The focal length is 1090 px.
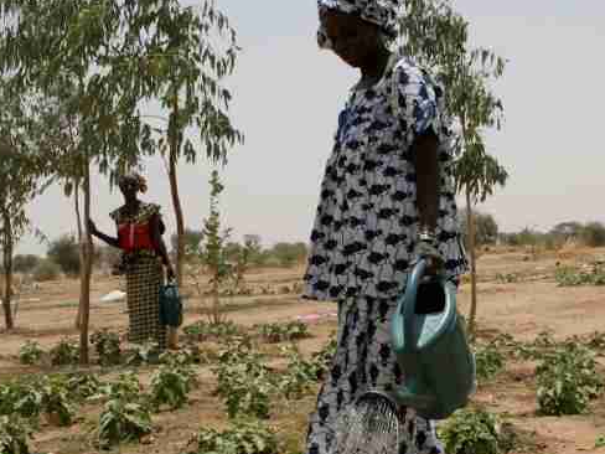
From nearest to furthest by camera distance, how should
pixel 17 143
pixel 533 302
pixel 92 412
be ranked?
pixel 92 412, pixel 17 143, pixel 533 302

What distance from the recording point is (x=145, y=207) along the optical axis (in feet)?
30.9

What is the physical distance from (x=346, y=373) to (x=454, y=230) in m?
0.59

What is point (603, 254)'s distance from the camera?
3081cm

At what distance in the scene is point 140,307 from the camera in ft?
31.6

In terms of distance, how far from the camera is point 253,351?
987 centimetres

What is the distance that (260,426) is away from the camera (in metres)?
5.50

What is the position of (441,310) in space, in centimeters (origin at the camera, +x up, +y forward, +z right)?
(-25, 322, 42)

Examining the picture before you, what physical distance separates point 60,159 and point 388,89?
6.81 m

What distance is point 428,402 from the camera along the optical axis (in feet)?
10.3

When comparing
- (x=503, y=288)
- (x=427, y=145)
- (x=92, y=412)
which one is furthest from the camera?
(x=503, y=288)

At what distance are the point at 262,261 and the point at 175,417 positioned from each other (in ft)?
111

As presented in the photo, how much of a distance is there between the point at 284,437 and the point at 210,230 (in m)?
6.20

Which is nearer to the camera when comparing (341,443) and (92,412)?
(341,443)

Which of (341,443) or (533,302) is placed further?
(533,302)

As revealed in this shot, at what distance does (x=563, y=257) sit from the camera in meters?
31.8

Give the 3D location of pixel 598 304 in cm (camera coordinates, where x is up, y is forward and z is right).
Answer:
(-111, 1534, 424)

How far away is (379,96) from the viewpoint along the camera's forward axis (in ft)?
11.5

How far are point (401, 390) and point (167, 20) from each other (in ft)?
25.7

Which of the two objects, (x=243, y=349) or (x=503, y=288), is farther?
(x=503, y=288)

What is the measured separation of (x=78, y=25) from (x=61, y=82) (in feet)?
1.90

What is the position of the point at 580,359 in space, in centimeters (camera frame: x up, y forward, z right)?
(-90, 732, 190)

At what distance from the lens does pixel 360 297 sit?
3.53m
